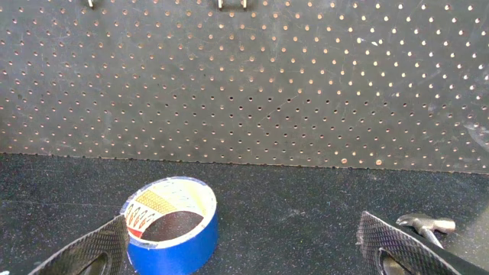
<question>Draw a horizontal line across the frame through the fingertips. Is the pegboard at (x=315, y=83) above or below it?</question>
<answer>Above</answer>
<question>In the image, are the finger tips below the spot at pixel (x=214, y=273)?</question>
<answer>No</answer>
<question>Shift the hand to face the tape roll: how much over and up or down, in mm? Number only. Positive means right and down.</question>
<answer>-60, 101</answer>
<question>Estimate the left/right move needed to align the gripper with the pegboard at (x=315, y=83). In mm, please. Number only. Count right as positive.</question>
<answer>87</answer>
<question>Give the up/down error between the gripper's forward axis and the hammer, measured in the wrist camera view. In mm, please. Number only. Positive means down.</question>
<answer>132</answer>
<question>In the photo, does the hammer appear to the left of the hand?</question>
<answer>No</answer>
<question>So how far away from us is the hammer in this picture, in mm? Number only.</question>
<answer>266</answer>
